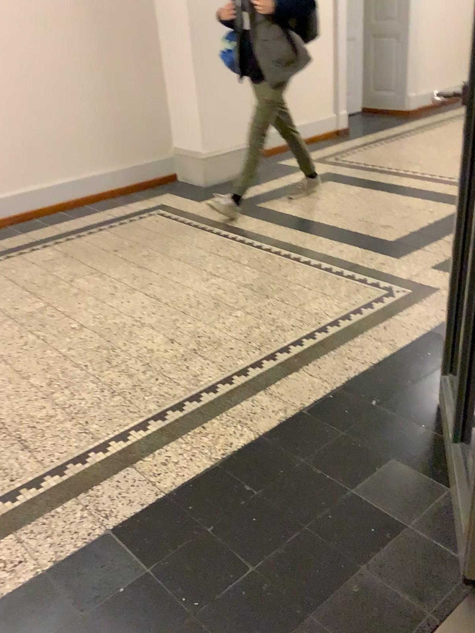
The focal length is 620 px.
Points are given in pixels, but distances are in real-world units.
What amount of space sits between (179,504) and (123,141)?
3.75 meters

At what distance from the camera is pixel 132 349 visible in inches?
111

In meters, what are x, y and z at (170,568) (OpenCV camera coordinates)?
(-0.18, 0.68, 1.66)

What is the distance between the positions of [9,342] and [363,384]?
5.49 ft

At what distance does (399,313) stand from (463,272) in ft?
4.39

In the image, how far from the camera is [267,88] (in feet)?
14.1

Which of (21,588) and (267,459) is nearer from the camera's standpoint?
(21,588)

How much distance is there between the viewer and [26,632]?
59.9 inches

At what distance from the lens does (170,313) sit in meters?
3.12

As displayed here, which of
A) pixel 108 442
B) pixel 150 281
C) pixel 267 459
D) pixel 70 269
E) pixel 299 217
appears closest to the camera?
pixel 267 459

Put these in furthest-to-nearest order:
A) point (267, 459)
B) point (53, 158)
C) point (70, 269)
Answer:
1. point (53, 158)
2. point (70, 269)
3. point (267, 459)

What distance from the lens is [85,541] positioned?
1780mm

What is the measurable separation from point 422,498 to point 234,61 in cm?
350

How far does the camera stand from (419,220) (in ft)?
13.4

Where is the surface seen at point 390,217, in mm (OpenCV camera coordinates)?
(1022, -665, 4157)

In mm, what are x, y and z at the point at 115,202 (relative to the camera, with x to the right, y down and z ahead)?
(-955, -888, 4889)

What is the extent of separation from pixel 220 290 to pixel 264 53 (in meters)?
1.74

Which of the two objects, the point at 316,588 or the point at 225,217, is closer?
the point at 316,588

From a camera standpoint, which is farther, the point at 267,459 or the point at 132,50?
the point at 132,50

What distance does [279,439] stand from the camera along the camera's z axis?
213 centimetres

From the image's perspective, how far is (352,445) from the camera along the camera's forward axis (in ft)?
6.79

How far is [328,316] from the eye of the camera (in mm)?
2964

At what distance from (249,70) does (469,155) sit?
9.71ft
